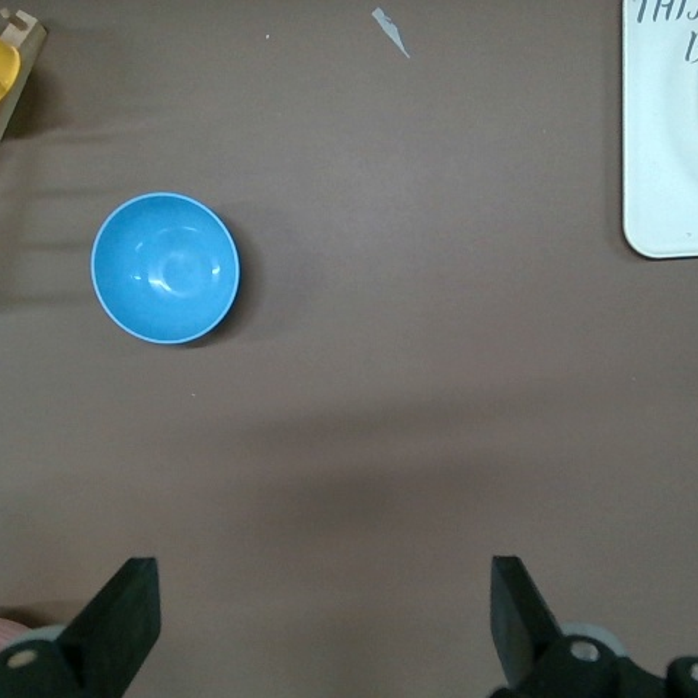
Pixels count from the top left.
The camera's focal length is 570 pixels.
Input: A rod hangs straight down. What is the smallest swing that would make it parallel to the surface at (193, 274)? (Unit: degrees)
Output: 87 degrees
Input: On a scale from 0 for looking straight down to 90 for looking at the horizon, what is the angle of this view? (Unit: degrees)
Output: 7 degrees
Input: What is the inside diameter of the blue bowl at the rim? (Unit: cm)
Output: 12 centimeters
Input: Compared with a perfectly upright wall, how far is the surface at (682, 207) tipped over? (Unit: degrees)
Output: 89 degrees
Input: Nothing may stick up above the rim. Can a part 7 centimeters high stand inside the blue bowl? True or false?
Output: false
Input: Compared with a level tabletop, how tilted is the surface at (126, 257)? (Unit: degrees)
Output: 53 degrees
